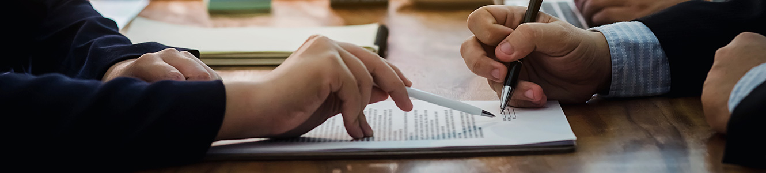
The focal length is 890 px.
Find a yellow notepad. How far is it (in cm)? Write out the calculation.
Location: (244, 40)
Edges: (125, 33), (373, 40)
Span in pixels = sqrt((373 - 125)^2 + (40 - 33)^2) = 248 px
Physical span ≈ 28.8 cm
Depth = focal length * physical span / span in pixels = 890 * 28.8 / 248 = 103.4 cm
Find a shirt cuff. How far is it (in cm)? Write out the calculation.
Location: (636, 60)
Edges: (618, 23), (651, 95)
Span in pixels = sqrt((651 - 618)^2 + (95 - 23)^2) = 79 px
Physical span ≈ 6.9 cm
Depth = focal length * physical span / span in pixels = 890 * 6.9 / 79 = 77.7 cm
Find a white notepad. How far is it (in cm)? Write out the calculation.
Location: (415, 134)
Edges: (210, 149), (568, 125)
Span in pixels = sqrt((568 - 210)^2 + (149 - 125)^2) = 359 px
Physical span ≈ 27.5 cm
Depth = focal length * physical span / span in pixels = 890 * 27.5 / 359 = 68.2 cm
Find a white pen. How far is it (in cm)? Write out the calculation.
Location: (447, 102)
Edges: (406, 90), (494, 116)
Span in pixels = sqrt((494 - 406)^2 + (116 - 90)^2) = 92 px
Physical span ≈ 7.3 cm
Depth = focal length * physical span / span in pixels = 890 * 7.3 / 92 = 70.6 cm
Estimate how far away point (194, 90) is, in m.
0.639
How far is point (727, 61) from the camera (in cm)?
67.0
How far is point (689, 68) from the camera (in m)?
0.769
